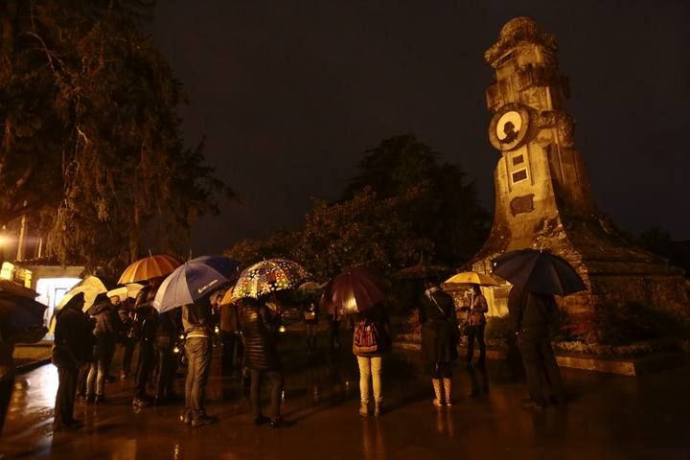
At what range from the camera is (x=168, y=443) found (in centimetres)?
513

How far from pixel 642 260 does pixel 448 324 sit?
10.8m

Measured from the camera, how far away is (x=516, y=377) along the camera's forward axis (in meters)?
8.16

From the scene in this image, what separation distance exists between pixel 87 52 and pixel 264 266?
383 inches

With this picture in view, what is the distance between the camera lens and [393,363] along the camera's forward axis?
10.6 m

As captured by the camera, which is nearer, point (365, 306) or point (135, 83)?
point (365, 306)

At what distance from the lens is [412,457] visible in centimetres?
437

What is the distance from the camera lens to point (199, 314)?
5.77 m

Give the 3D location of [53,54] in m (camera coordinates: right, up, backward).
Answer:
(-7.97, 4.80, -11.95)

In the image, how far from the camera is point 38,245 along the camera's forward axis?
26.8m

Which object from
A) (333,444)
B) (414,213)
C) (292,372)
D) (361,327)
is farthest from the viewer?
(414,213)

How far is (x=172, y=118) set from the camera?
529 inches

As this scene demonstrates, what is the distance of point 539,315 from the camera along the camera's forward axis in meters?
5.84

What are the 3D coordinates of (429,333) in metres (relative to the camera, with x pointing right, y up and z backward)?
(1.18, -1.45, -6.10)

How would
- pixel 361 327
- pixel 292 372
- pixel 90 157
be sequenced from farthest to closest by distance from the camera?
pixel 90 157 → pixel 292 372 → pixel 361 327

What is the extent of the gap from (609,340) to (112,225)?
13319mm

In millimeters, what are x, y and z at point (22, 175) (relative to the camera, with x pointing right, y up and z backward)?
(-9502, 1595, -12898)

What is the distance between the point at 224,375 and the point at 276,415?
454 cm

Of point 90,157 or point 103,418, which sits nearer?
point 103,418

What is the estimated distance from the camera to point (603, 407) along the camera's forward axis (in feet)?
19.4

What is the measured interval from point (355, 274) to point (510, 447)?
2625 mm

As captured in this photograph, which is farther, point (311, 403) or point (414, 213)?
point (414, 213)

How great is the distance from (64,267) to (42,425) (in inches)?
312
